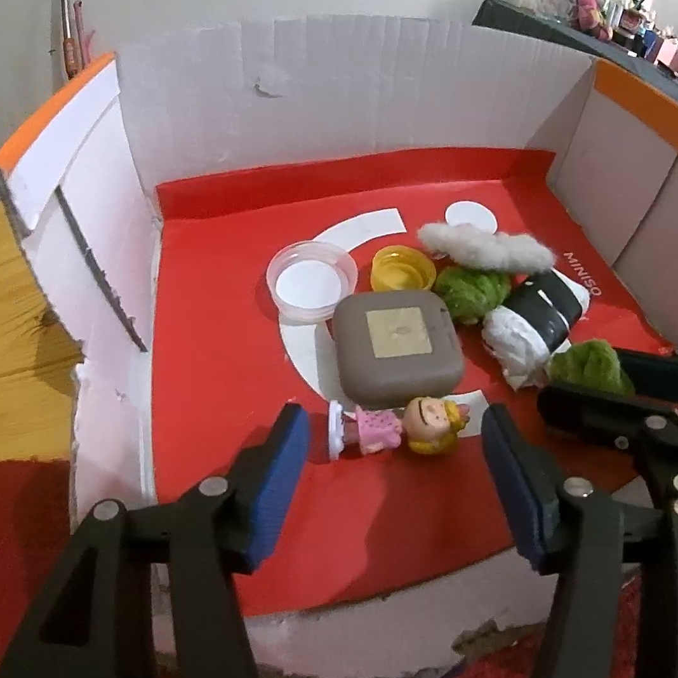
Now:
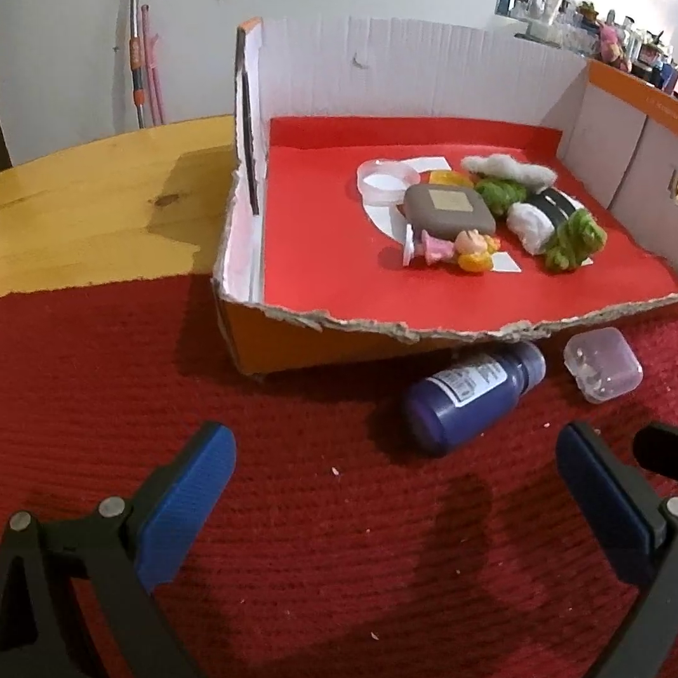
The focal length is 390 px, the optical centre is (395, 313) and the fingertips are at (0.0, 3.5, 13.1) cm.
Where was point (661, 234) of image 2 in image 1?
out of view
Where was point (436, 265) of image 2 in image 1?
[376, 453]
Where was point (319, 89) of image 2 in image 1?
[213, 136]
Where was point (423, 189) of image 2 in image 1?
[359, 310]
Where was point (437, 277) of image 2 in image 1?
[378, 471]
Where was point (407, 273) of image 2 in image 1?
[336, 469]
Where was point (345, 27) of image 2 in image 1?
[237, 42]
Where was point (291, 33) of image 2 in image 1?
[162, 64]
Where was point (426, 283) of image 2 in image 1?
[361, 484]
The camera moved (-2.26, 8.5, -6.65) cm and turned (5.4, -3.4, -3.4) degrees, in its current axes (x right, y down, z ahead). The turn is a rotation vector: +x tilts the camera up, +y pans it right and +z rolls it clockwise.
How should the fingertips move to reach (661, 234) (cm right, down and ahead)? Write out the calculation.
Same point in image 1: out of view, so can't triangulate
Depth ≈ 23.2 cm
Right of the camera ≈ 19.4 cm
Down from the camera ≈ -5.8 cm
From the fingertips = (right, down, depth) - fingertips = (19.4, -5.8, 23.2) - (0.0, 3.5, 13.1) = (19.4, -9.3, 10.1) cm
Would the fingertips close on that exact spot? no
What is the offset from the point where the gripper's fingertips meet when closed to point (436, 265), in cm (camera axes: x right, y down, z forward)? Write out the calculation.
Same point in image 1: (376, 453)
Lens distortion: small
Corrected for the turn = (376, 453) rotated by (-5.4, 3.4, 3.4) degrees = (389, 495)
Shift in y = 495 - 265 = 230 px
Pixels from centre = 495 - 313 = 182 px
Depth = (focal length * move down - pixels from centre * move ahead) / shift = (390 * 8.5 - 182 * (-6.65)) / 230 = (3315 - (-1210.3)) / 230 = 4525.3 / 230 = 19.7 cm
Right of the camera = (x - centre x) * depth / focal length = (436 - 395) * 19.7 / 390 = 2.1 cm
Down from the camera = (y - centre y) * depth / focal length = (265 - 313) * 19.7 / 390 = -2.4 cm
From the fingertips = (right, down, depth) - fingertips = (2.1, -2.4, 19.7) - (0.0, 3.5, 13.1) = (2.1, -5.9, 6.6) cm
Would the fingertips close on that exact spot? no
